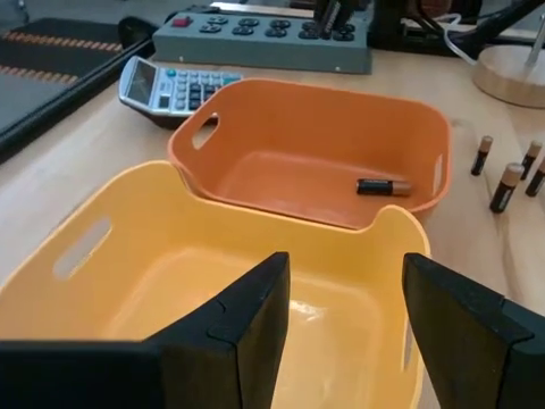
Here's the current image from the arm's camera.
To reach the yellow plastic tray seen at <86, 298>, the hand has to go left.
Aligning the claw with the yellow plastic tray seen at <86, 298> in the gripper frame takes 15.9 centimetres to the left and 7.9 centimetres down.
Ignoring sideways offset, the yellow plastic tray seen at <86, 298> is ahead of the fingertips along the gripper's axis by 10.5 centimetres.
